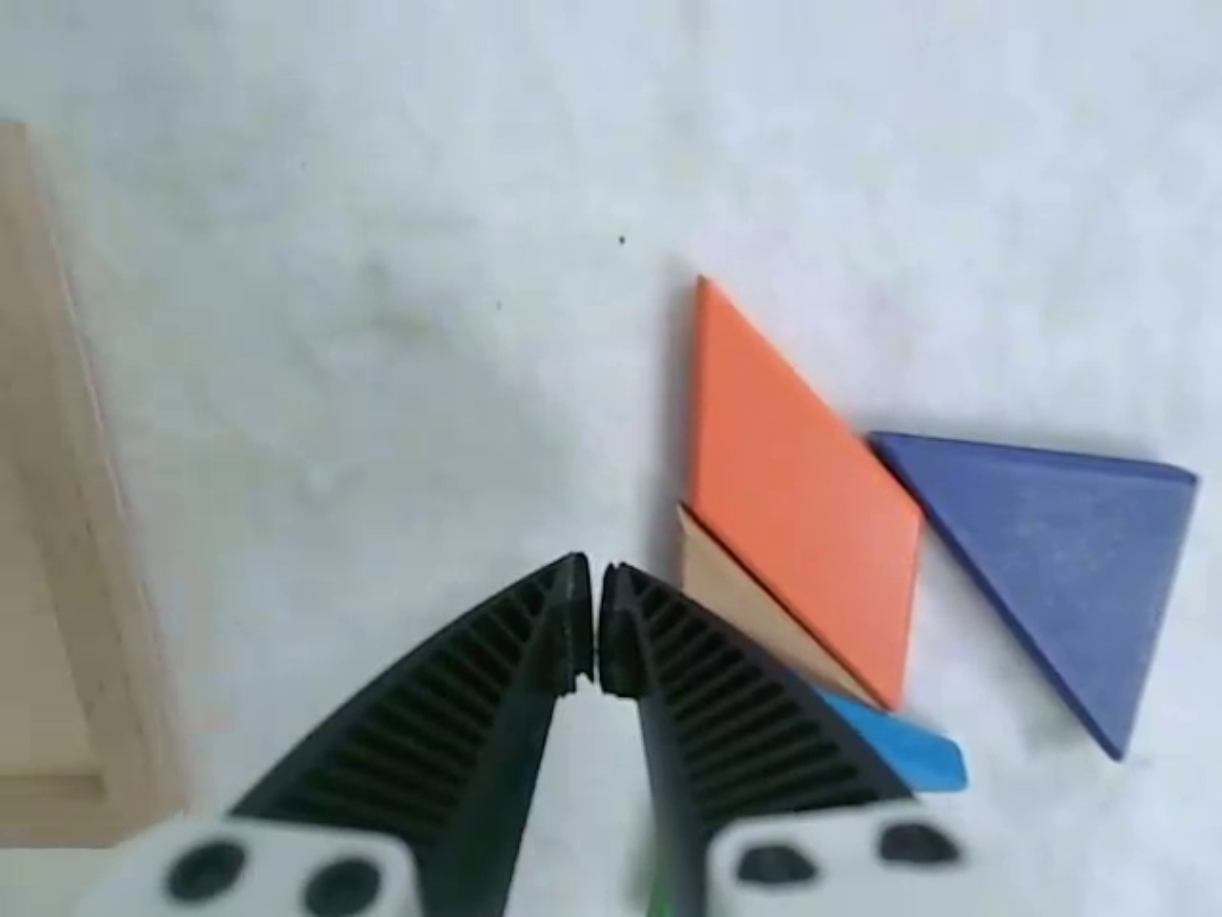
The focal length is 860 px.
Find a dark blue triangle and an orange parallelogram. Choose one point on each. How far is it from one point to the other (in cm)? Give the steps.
Dark blue triangle: pixel (1051, 553), depth ≈ 12.9 cm
Orange parallelogram: pixel (791, 469), depth ≈ 12.7 cm
Offset across the image ≈ 4.1 cm
Depth offset = 12.9 - 12.7 = 0.2 cm
Distance = sqrt(offset across the image^2 + depth offset^2) = sqrt(4.1^2 + 0.2^2) = 4.1 cm
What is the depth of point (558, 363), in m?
0.132
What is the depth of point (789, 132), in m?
0.121
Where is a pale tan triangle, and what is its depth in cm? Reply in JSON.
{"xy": [749, 589], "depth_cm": 13.3}
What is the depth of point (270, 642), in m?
0.147
